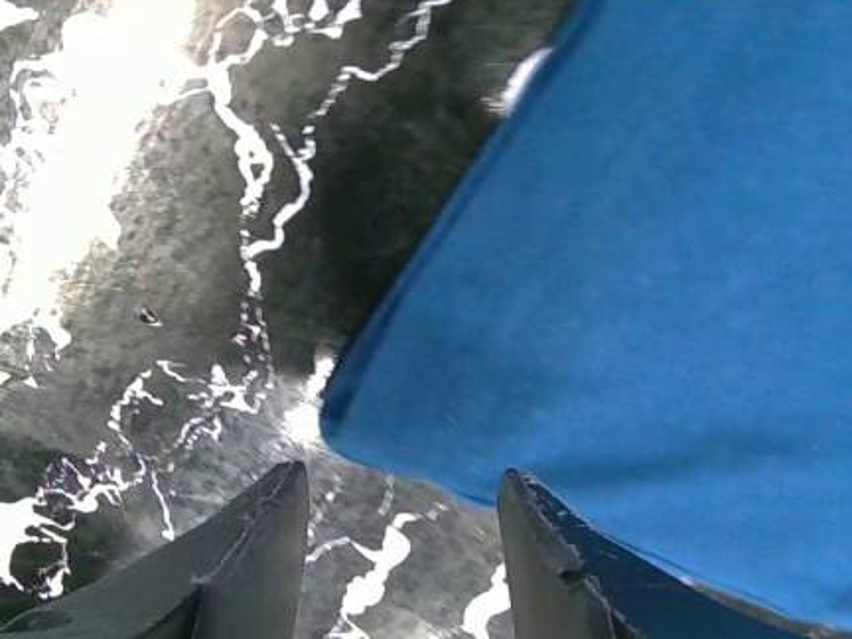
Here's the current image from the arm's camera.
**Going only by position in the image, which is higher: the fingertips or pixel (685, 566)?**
the fingertips

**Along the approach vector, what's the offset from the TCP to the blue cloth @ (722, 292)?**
1.7 inches

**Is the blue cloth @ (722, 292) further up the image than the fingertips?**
yes

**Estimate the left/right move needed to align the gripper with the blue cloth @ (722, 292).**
2.7 inches right

